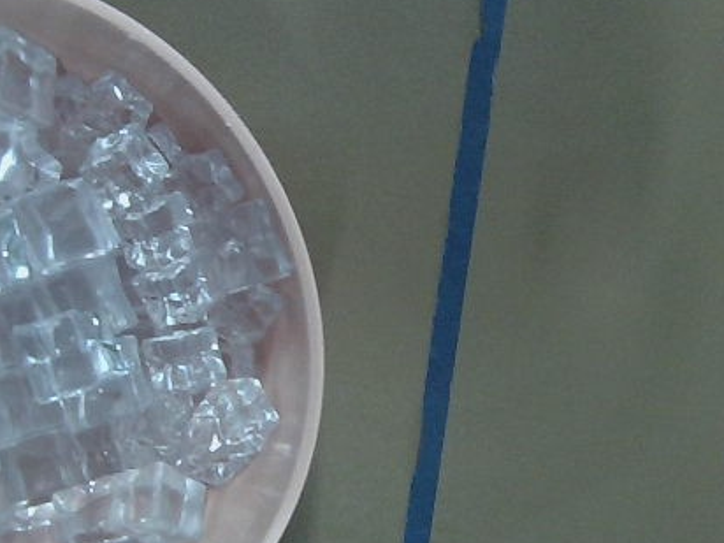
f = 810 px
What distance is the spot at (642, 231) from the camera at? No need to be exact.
30 cm

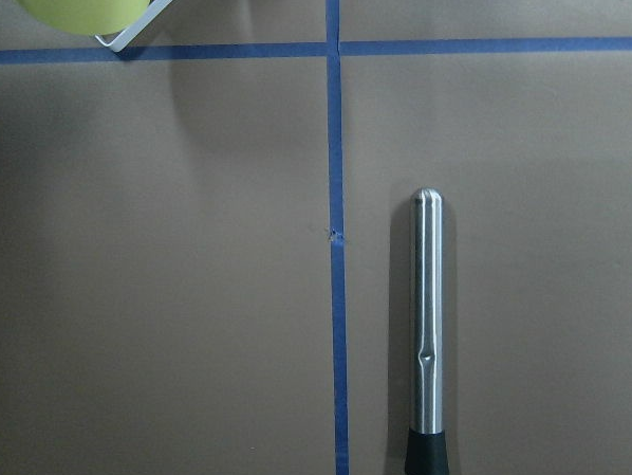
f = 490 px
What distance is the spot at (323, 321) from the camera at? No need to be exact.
36 cm

